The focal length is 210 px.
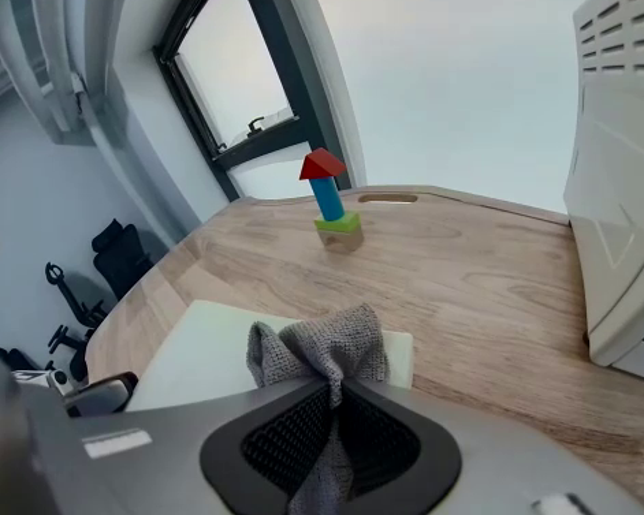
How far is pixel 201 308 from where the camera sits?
7.81 inches

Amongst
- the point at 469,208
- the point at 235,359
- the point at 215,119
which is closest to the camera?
the point at 235,359

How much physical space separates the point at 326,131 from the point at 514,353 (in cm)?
77.0

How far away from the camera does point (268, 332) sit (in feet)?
0.368

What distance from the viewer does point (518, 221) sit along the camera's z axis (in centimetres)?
20.9

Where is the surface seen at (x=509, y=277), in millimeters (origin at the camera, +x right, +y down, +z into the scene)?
(188, 16, 160)

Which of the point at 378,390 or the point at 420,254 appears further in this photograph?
the point at 420,254

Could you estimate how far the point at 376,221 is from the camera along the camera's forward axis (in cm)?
32.2

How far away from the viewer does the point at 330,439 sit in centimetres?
8.7

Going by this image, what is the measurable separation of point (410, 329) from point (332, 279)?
11.8 cm

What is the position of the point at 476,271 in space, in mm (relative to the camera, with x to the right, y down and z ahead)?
(162, 11, 183)

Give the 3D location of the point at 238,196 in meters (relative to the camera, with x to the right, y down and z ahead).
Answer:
(-0.584, -0.435, 1.397)

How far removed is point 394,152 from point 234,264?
2.024 ft

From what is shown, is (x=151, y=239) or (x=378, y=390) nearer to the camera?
(x=378, y=390)

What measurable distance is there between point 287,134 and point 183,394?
912mm

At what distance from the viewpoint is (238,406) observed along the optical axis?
65 mm

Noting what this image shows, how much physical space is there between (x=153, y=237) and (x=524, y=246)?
2272 millimetres

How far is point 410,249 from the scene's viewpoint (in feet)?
0.806

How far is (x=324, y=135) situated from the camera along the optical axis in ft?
2.196

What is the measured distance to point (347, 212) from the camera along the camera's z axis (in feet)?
0.920

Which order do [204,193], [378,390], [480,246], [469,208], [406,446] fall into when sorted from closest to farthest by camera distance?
1. [406,446]
2. [378,390]
3. [480,246]
4. [469,208]
5. [204,193]

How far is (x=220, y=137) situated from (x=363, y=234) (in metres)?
1.325

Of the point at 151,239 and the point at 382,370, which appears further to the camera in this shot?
the point at 151,239
